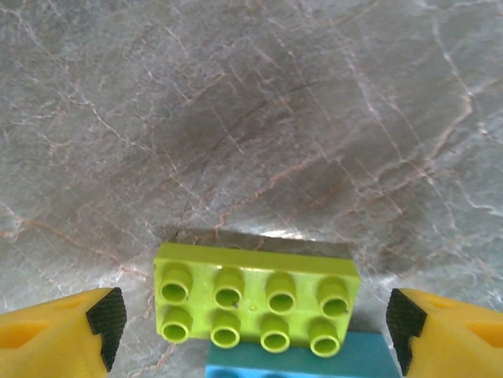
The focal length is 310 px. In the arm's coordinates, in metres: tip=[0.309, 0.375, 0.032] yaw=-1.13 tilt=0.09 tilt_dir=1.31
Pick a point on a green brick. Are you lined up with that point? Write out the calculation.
Green brick: at (225, 295)
Going straight down, the gripper lands at: (256, 296)
Error right in the image ≈ -0.009 m
Error up in the image ≈ 0.001 m
Image right, in the arm's axes = (cos(yaw), sin(yaw)) = (cos(-1.13), sin(-1.13)) = (0.427, -0.904)
Image up, in the arm's axes = (-sin(yaw), cos(yaw)) = (0.904, 0.427)
Move = error right · image right + error up · image up = -0.009 · (0.427, -0.904) + 0.001 · (0.904, 0.427) = (-0.003, 0.009) m
Goal = tip + move = (0.309, 0.375) + (-0.003, 0.009) = (0.306, 0.384) m
Length of the move = √((-0.003)² + 0.009²) = 0.009 m
Lined up (within 0.02 m)? 0.009 < 0.02, so yes
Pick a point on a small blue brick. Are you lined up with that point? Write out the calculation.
Small blue brick: at (364, 357)
Going straight down, the gripper lands at: (256, 296)
Error right in the image ≈ 0.036 m
Error up in the image ≈ -0.024 m
Image right, in the arm's axes = (cos(yaw), sin(yaw)) = (cos(-1.13), sin(-1.13)) = (0.427, -0.904)
Image up, in the arm's axes = (-sin(yaw), cos(yaw)) = (0.904, 0.427)
Move = error right · image right + error up · image up = 0.036 · (0.427, -0.904) + (-0.024) · (0.904, 0.427) = (-0.006, -0.043) m
Goal = tip + move = (0.309, 0.375) + (-0.006, -0.043) = (0.303, 0.332) m
Length of the move = √((-0.006)² + (-0.043)²) = 0.043 m
Lined up (within 0.02 m)? 0.043 ≥ 0.02, so no
